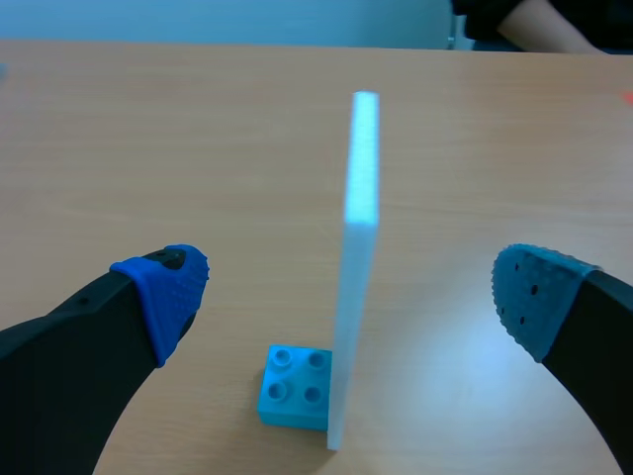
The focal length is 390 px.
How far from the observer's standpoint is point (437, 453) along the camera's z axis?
17.3cm

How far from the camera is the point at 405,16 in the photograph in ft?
2.75

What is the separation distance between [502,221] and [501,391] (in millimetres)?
125

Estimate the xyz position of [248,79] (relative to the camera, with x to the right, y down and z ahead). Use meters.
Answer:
(-0.071, -0.167, 0.389)

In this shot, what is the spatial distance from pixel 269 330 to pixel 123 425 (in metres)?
0.08

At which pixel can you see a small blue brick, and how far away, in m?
[296,389], 0.168 m

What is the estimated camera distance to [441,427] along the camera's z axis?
0.594 ft

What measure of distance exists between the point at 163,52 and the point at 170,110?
0.12 m

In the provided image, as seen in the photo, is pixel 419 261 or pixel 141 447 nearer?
pixel 141 447

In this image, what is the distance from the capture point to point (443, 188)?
29.2cm

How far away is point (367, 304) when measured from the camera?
22.4 cm

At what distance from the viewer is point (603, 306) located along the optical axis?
7.5 cm

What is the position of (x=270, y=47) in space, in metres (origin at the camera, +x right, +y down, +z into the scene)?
(-0.056, -0.225, 0.439)

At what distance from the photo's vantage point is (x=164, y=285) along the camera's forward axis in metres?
0.09

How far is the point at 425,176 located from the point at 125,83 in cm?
30.0

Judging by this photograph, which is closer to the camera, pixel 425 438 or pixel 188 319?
pixel 188 319

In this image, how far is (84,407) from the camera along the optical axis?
0.240 ft

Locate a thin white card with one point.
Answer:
[362,227]

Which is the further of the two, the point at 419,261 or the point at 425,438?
the point at 419,261
